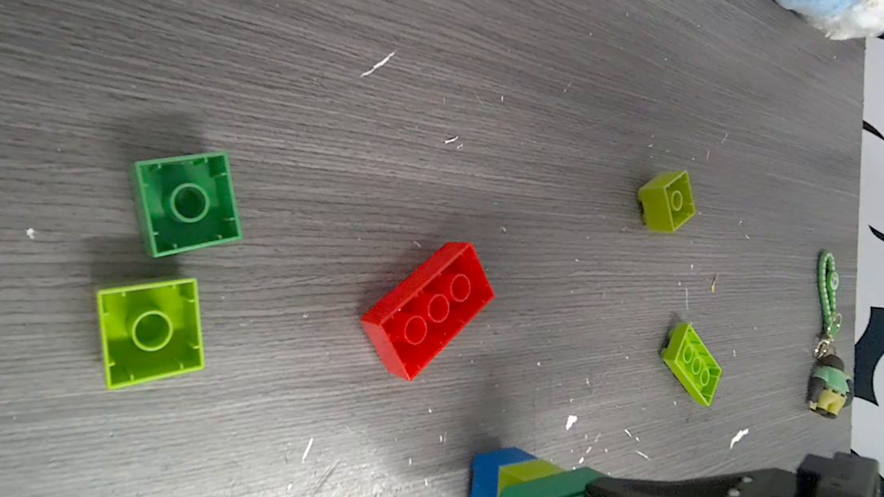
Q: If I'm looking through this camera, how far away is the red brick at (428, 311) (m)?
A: Around 0.256 meters.
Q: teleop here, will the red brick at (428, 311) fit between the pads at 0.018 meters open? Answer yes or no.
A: No.
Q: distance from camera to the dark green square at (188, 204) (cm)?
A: Around 20.1 centimeters.
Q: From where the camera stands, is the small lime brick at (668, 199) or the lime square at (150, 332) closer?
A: The lime square.
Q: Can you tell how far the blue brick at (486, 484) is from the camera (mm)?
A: Around 287 millimeters.
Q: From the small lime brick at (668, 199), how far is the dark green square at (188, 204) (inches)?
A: Around 12.3 inches.
